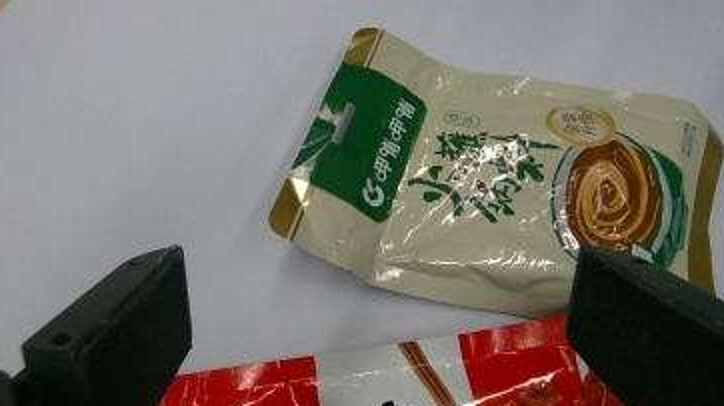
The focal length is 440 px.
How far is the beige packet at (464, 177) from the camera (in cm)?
18.5
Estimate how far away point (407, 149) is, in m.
0.210
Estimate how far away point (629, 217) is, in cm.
17.0
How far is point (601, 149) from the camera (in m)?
0.186
